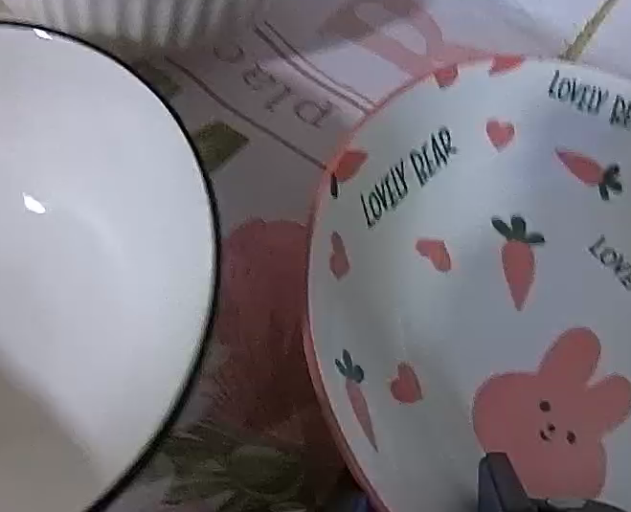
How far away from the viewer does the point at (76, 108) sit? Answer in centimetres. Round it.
15 cm
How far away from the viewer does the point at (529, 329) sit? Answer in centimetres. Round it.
20 cm
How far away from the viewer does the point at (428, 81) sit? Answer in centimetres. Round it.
20 cm
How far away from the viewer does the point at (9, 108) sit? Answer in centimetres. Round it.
15 cm
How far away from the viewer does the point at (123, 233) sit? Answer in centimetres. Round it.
15 cm
